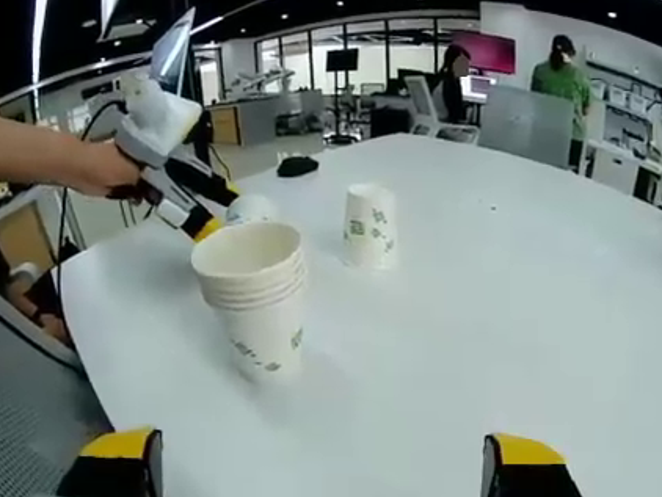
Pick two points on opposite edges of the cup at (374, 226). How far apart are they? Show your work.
Actual size ≈ 5.6 cm
Opposite edges: (345, 226), (396, 226)
Apparent size = 396 − 345 = 51 px
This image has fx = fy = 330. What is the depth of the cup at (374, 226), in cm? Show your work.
Depth = focal length × actual size / apparent size = 330 × 5.6 / 51 = 36.2 cm
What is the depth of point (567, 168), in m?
1.101
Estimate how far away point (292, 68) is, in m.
4.962
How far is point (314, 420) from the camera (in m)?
0.219
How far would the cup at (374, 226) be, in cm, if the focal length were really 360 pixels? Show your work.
Depth = focal length × actual size / apparent size = 360 × 5.6 / 51 = 39.5 cm
